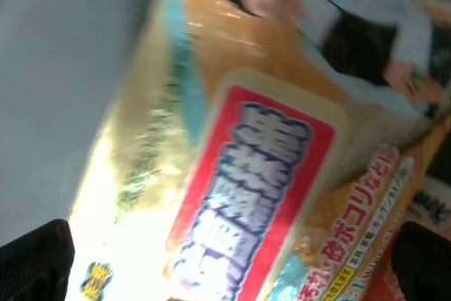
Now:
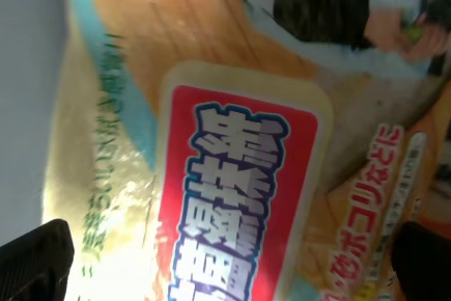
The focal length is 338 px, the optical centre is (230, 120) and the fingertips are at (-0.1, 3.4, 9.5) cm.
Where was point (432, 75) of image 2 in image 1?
[427, 117]
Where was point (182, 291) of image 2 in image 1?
[194, 252]
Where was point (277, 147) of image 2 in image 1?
[299, 148]
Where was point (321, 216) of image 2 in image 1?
[323, 208]
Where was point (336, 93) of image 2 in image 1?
[354, 116]
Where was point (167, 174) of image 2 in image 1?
[206, 153]
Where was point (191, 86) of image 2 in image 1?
[243, 87]
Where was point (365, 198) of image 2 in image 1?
[360, 199]
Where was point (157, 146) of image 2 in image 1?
[203, 129]
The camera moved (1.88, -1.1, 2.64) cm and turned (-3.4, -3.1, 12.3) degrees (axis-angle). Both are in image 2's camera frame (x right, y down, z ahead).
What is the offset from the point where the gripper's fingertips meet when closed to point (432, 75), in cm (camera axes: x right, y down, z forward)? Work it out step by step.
In image 1: (427, 117)
Lens distortion: small
Without the rotation = (427, 117) rotated by (3.4, 3.1, -12.3) degrees = (446, 51)
Shift in y = 51 − 75 = -24 px
Pixels from centre = 51 − 120 = -69 px
Depth = (focal length × move down − pixels from centre × move ahead) ÷ shift = (338 × (-1.1) − (-69) × 2.64) ÷ (-24) = (-371.8 − (-182.16)) ÷ (-24) = -189.64 ÷ (-24) = 7.9 cm
Right of the camera = (x − centre x) × depth ÷ focal length = (432 − 230) × 7.9 ÷ 338 = 4.7 cm
Down from the camera = (y − centre y) × depth ÷ focal length = (75 − 120) × 7.9 ÷ 338 = -1.1 cm
Offset = (right, down, depth) − fingertips = (4.7, -1.1, 7.9) − (-0.1, 3.4, 9.5) = (4.8, -4.5, -1.6) cm
Between the fingers? no
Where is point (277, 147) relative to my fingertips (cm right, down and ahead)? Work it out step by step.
In image 1: (299, 148)
Lens distortion: small
Without the rotation = (299, 148) rotated by (3.4, 3.1, -12.3) degrees = (320, 111)
Shift in x = 320 − 277 = 43 px
Pixels from centre = 320 − 230 = 90 px
Depth = (focal length × move right − pixels from centre × move ahead) ÷ shift = (338 × 1.88 − 90 × 2.64) ÷ 43 = (635.44 − 237.6) ÷ 43 = 397.84 ÷ 43 = 9.3 cm
Right of the camera = (x − centre x) × depth ÷ focal length = (277 − 230) × 9.3 ÷ 338 = 1.3 cm
Down from the camera = (y − centre y) × depth ÷ focal length = (147 − 120) × 9.3 ÷ 338 = 0.7 cm
Offset = (right, down, depth) − fingertips = (1.3, 0.7, 9.3) − (-0.1, 3.4, 9.5) = (1.4, -2.7, -0.2) cm
Between the fingers? no
